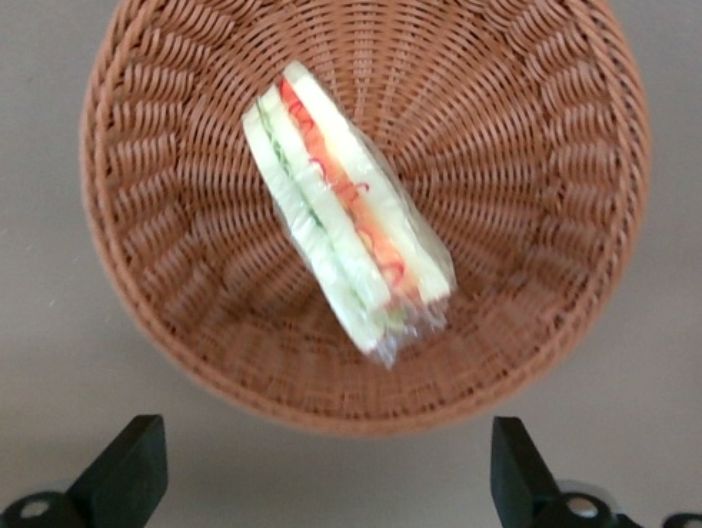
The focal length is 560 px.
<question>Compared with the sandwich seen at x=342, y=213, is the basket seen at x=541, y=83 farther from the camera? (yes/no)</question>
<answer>Yes.</answer>
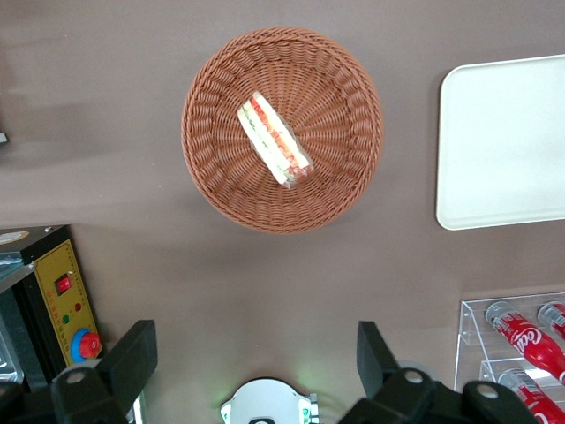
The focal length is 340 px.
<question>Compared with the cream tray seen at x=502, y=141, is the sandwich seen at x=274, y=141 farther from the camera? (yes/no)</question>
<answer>No.</answer>
